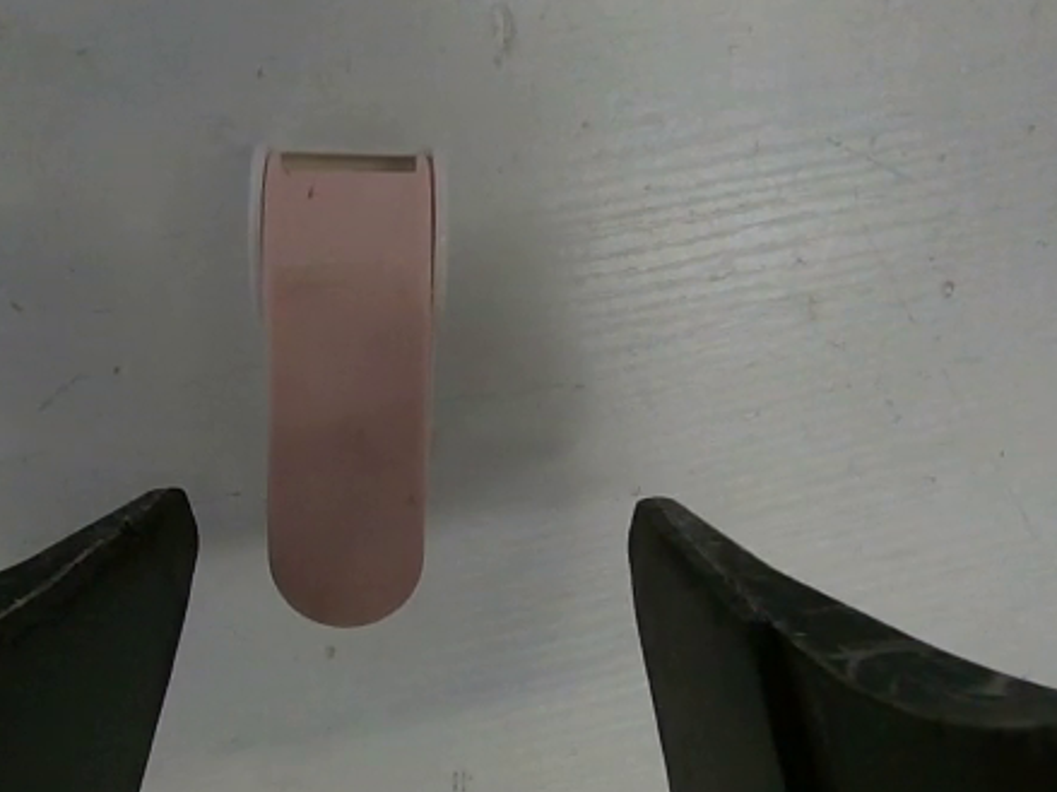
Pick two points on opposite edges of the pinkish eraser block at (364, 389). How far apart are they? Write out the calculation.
Physical size ≈ 2.1 cm
Endpoints: (270, 389), (429, 389)
Apparent size = 429 - 270 = 159 px
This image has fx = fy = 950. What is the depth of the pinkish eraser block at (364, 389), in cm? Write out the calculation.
Distance from the camera = focal length · physical size / apparent size = 950 · 2.1 / 159 = 12.5 cm
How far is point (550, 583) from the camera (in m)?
0.185
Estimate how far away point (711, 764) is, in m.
0.107
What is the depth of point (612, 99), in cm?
14.7
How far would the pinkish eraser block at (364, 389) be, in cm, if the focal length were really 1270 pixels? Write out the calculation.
Distance from the camera = focal length · physical size / apparent size = 1270 · 2.1 / 159 = 16.8 cm
